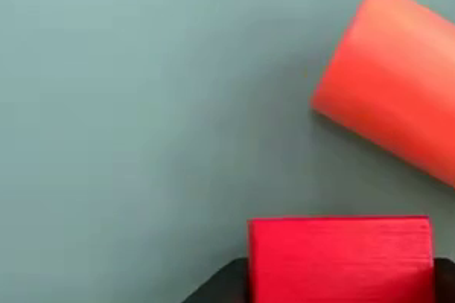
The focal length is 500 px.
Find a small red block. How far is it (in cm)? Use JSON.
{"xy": [340, 267], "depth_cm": 9.5}
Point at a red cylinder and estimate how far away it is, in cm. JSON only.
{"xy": [423, 90], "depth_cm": 9.6}
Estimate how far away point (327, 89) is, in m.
0.10
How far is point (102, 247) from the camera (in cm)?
10.9
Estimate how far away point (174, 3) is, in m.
0.12
